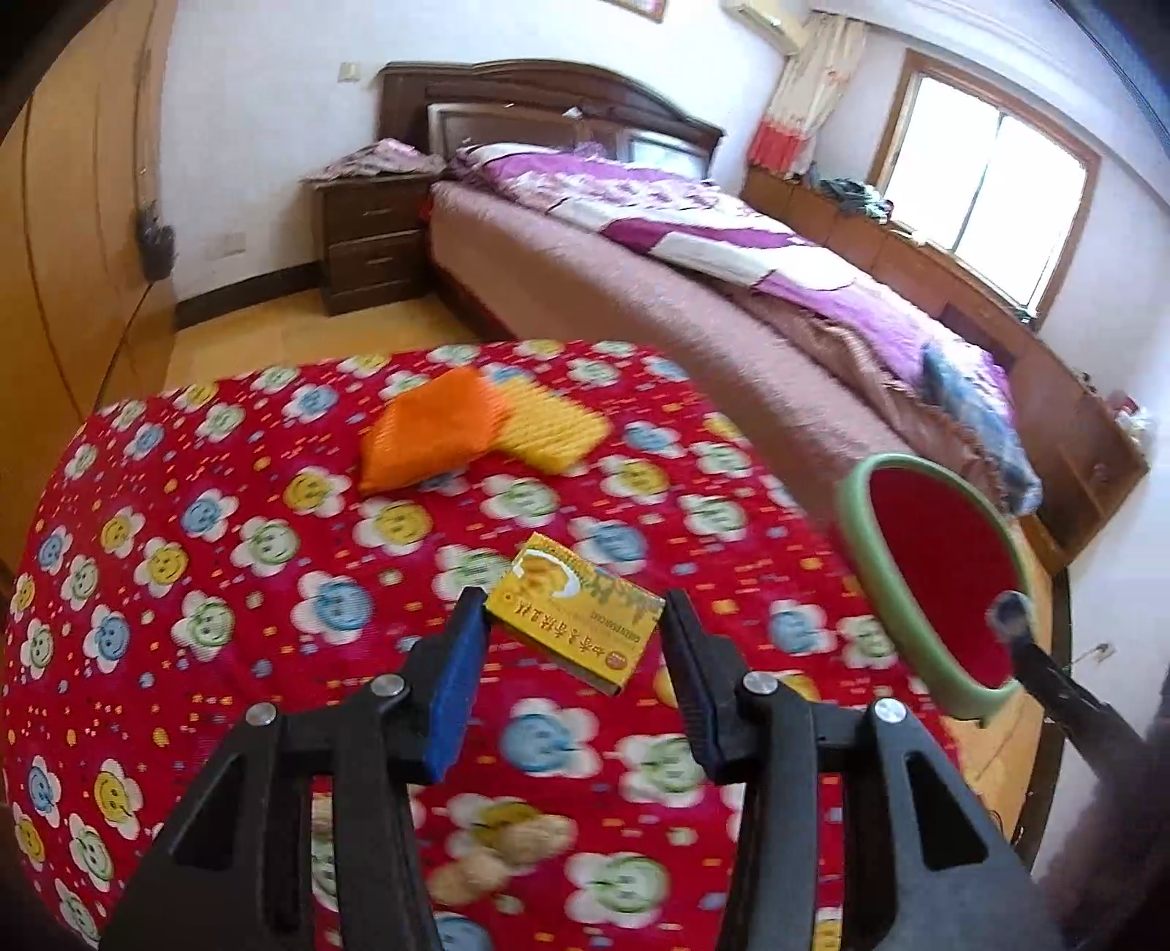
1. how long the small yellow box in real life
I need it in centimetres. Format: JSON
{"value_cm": 4.0}
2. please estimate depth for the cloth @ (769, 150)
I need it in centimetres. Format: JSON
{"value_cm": 234.1}
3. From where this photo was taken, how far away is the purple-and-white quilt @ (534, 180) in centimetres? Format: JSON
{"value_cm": 124.4}
